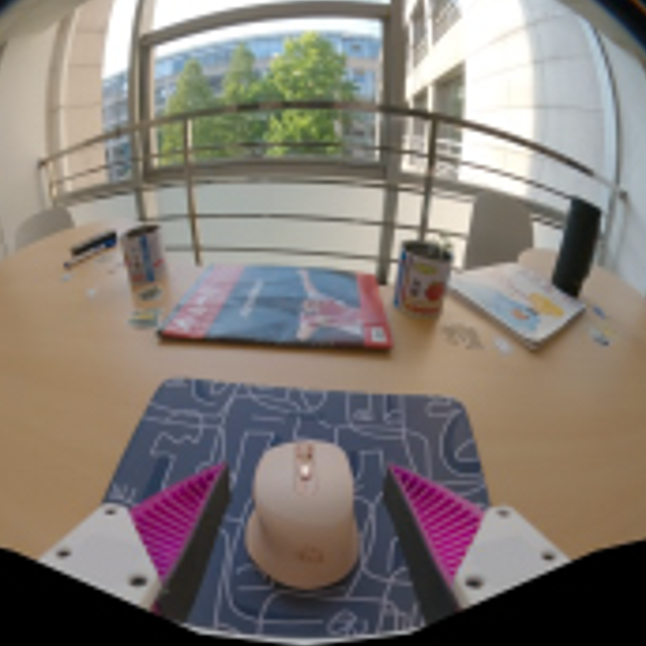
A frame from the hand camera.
Q: Say how far the wide round wooden table near (54, 362) is from the surface at (272, 471). Measure in mm.
A: 349 millimetres
Q: Give me the range from the camera to the can near (140, 257). Measure in mm.
A: 474 millimetres
Q: Say how far the darker cup near (426, 276) is from the open laptop near (531, 291). Measure in mm.
A: 289 millimetres
Q: I want to know how far the pale mouse near (306, 512) is from the camera. Measure in mm.
A: 162 millimetres
Q: Give the range difference of the surface at (133, 182) relative to the darker cup near (426, 276). Measure in mm.
A: 1352 millimetres
Q: What is the range offset of the open laptop near (531, 291) behind the wide round wooden table near (54, 362)? Measure in mm.
A: 208 millimetres
